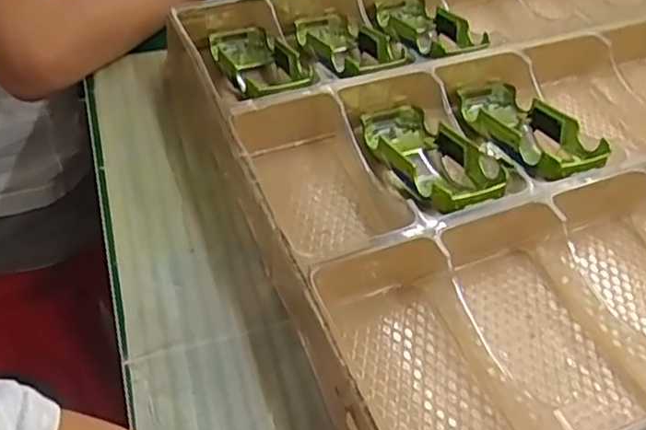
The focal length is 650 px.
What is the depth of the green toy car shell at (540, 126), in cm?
48.2
